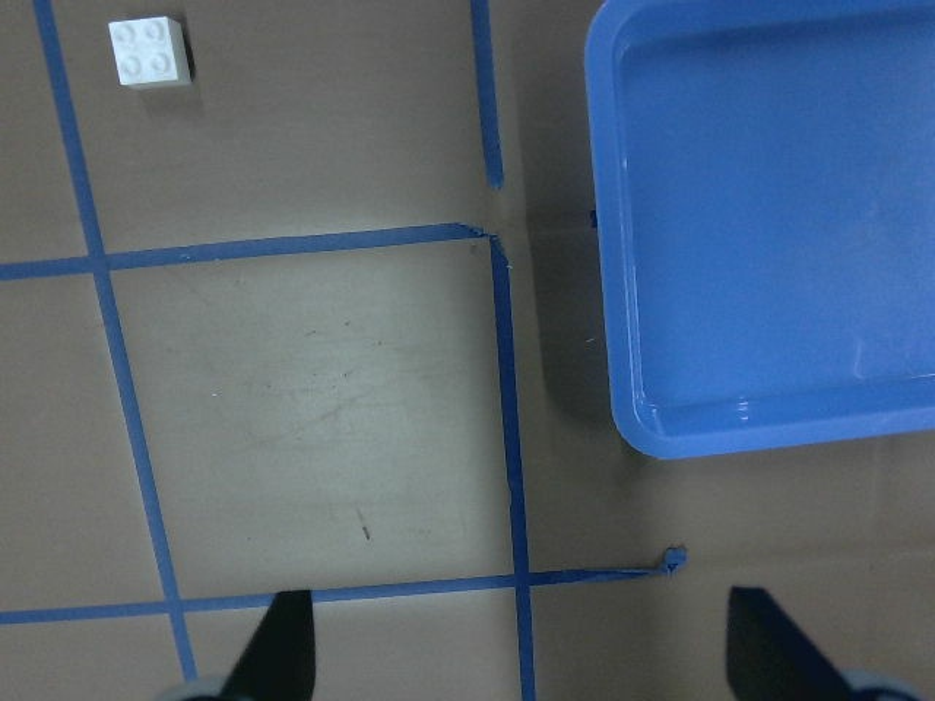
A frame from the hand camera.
Query: Between the blue tray at x=764, y=130 and the image centre, which has the smaller pixel x-coordinate, the centre or the object?
Result: the centre
Query: In the camera image, which side of the white block at x=151, y=57, right or left, is the one farther from the gripper?
Result: left
